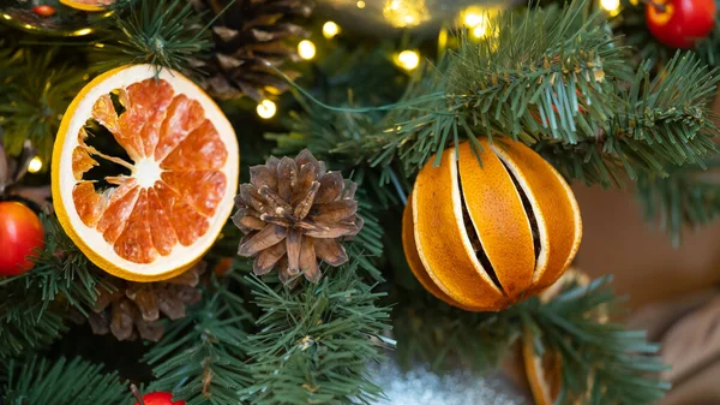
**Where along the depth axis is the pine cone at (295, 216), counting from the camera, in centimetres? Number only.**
34.9

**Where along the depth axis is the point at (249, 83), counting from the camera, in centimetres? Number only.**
40.8

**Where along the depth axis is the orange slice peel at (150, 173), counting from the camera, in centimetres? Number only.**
37.4

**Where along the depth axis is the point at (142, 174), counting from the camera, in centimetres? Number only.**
37.3

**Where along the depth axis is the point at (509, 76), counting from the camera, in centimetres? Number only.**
34.4

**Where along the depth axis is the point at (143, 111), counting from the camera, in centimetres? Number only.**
37.3

